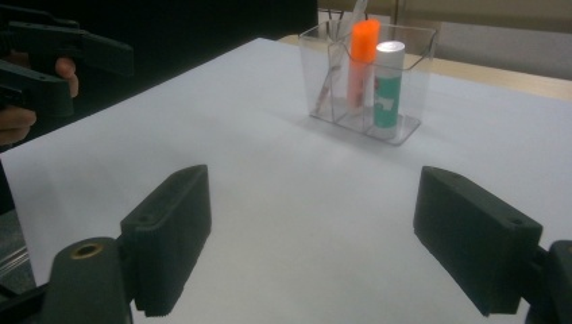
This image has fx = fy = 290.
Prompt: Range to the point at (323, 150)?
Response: ~12.8 inches

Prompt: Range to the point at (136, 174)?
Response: ~13.4 inches

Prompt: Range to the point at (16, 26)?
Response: ~8.4 inches

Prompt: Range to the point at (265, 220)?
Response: ~10.3 inches

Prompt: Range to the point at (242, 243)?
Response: ~9.7 inches

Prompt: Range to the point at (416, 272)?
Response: ~8.2 inches

